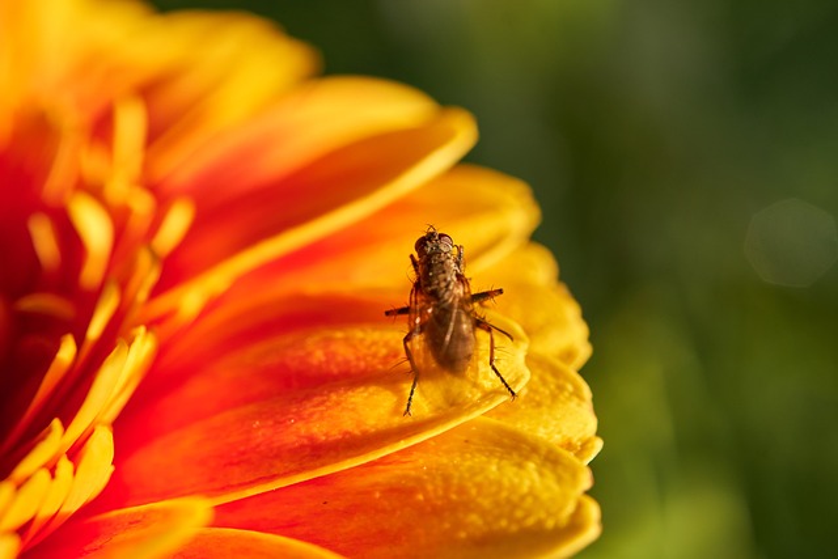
The orange petal at <291, 397> is at a depth of 7.5 centimeters.
To fit around the orange petal at <291, 397>, the fingers should spread 0.8 centimeters.
The camera is separated from the fly at <445, 309> by 7.8 centimeters.
